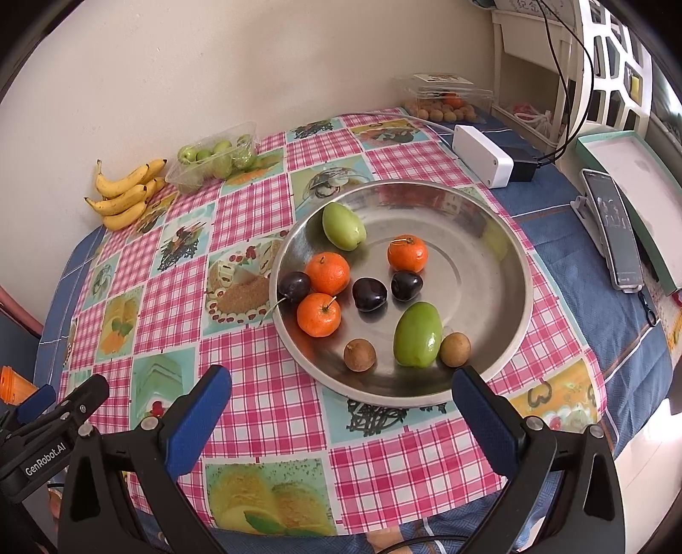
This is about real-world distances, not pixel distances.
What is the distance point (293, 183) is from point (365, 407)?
1.011ft

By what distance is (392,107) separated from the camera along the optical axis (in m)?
0.454

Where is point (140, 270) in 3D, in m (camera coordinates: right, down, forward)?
(-0.323, -0.037, 0.334)

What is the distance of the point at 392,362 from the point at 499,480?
0.135 metres

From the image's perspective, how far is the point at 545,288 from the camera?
7.91 inches

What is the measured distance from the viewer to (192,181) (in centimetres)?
38.1

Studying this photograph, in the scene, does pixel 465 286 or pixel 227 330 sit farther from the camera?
pixel 227 330

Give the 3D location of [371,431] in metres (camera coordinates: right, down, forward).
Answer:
(0.023, 0.103, 0.174)

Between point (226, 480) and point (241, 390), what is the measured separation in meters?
0.085

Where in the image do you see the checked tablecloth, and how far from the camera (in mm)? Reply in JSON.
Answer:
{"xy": [264, 409], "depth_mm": 197}

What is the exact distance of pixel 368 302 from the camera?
212mm

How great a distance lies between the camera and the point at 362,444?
17.0 centimetres

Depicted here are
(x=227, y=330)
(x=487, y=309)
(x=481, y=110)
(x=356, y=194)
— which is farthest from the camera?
(x=481, y=110)

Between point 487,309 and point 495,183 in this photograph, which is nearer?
point 487,309

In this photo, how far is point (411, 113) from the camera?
1.370ft

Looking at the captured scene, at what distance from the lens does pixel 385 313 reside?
224 millimetres

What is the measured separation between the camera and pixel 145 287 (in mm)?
310

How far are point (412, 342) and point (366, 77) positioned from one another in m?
0.530
